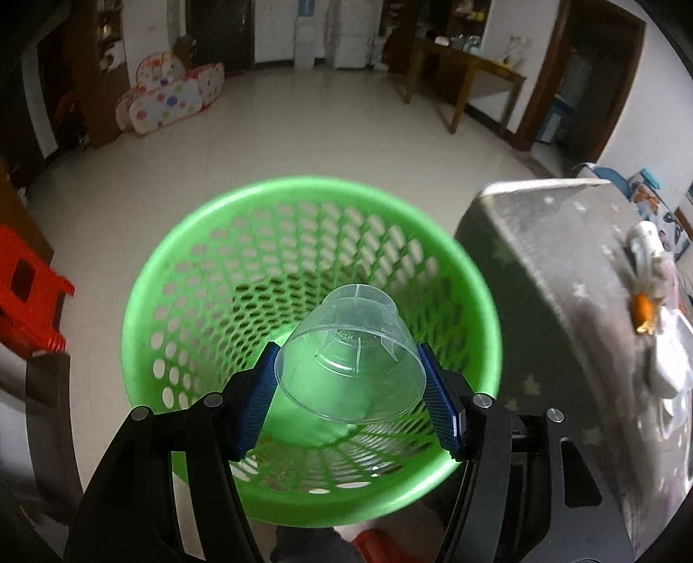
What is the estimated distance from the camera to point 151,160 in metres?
1.37

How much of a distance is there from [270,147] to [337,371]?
169.5 centimetres

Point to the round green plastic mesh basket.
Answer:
(208,277)

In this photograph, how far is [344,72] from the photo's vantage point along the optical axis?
3.04 m

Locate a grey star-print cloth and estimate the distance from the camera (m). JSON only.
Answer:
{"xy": [559, 269], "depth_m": 0.193}

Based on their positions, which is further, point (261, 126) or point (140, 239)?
point (261, 126)

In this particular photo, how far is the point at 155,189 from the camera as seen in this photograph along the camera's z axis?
118.2cm

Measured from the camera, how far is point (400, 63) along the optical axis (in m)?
3.23

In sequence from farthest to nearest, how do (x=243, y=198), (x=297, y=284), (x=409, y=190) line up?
1. (x=409, y=190)
2. (x=297, y=284)
3. (x=243, y=198)

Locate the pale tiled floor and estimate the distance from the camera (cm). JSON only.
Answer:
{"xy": [303, 130], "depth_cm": 168.1}

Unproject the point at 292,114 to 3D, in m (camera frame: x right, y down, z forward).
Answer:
(-0.465, -1.356, 1.856)

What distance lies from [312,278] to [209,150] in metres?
1.68

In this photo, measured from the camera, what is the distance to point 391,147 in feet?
5.42

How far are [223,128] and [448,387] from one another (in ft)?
7.26

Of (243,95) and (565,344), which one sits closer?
(565,344)

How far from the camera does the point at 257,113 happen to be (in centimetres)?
185.2

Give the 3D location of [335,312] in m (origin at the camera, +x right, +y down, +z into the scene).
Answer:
(-0.006, 0.014, 0.115)

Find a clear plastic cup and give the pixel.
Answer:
(350, 360)

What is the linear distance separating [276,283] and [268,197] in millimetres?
106

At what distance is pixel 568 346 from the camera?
5.93 inches

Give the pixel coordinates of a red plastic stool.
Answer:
[30,295]

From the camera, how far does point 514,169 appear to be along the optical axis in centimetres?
181.0
